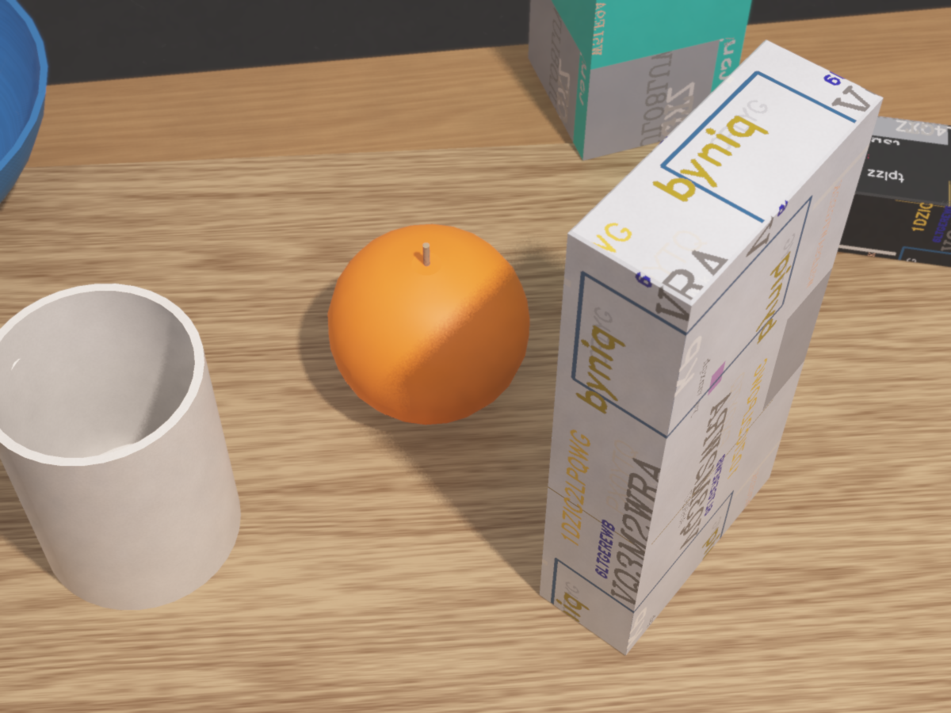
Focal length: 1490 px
The spot at (604, 256) vs the spot at (876, 71): is the first one farther from the camera? Write 1 for yes and 0 for no.
0

For the spot at (143, 385) and the box @ (693, 333), whose distance to the camera is larger?
The spot at (143, 385).

Of the spot at (98, 292) and the spot at (55, 77), is the latter farther from the camera? Write 1 for yes and 0 for no.
1

The spot at (685, 85) or the spot at (780, 318): which one is farther away from the camera?
The spot at (685, 85).

Between the spot at (685, 85) and the box @ (693, 333), how far is it? A rough figure will do.
About 30 cm.

